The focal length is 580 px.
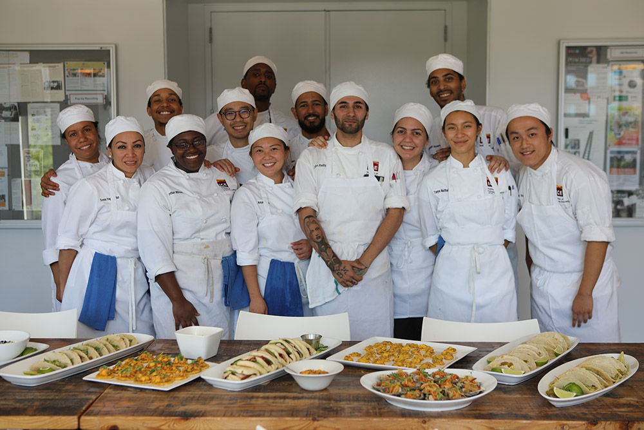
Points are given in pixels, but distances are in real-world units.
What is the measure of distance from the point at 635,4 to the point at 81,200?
3931 mm

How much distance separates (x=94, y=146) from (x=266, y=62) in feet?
4.20

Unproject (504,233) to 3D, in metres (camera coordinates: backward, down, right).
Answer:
(-3.04, 0.09, 0.95)

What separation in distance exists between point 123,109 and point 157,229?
181 centimetres

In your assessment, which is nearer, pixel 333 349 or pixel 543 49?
pixel 333 349

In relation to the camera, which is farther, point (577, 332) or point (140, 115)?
point (140, 115)

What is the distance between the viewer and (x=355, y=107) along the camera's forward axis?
3107mm

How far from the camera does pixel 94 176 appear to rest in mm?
2998

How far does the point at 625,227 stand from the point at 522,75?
54.0 inches

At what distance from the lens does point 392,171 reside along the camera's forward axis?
3.10 metres

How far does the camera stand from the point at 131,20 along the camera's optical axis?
4258 millimetres

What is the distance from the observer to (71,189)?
3.04 metres

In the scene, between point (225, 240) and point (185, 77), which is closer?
point (225, 240)

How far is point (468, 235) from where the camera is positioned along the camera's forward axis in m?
2.89

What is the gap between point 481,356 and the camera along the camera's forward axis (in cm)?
200

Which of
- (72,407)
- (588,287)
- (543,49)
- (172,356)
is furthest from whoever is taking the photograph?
(543,49)

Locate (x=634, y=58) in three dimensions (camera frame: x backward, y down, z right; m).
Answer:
(-4.19, -1.12, 2.24)

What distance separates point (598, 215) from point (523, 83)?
69.4 inches

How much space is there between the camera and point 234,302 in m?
3.05

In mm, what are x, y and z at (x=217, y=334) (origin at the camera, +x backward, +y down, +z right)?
(-1975, 403, -354)

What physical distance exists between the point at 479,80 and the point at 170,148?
267 cm

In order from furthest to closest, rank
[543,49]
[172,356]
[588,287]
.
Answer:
[543,49]
[588,287]
[172,356]

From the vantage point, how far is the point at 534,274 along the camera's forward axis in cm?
302
